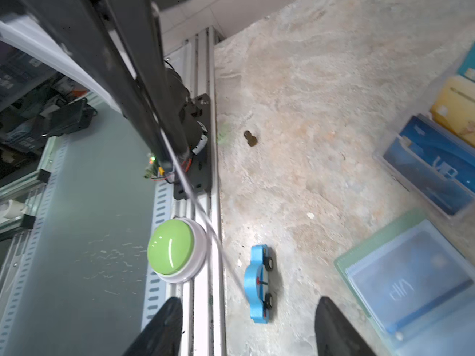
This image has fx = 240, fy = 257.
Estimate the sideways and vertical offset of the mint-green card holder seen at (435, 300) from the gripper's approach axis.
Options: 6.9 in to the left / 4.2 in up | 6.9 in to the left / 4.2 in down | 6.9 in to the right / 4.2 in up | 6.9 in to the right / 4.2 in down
6.9 in to the right / 4.2 in down
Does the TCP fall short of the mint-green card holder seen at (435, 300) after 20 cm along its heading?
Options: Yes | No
No
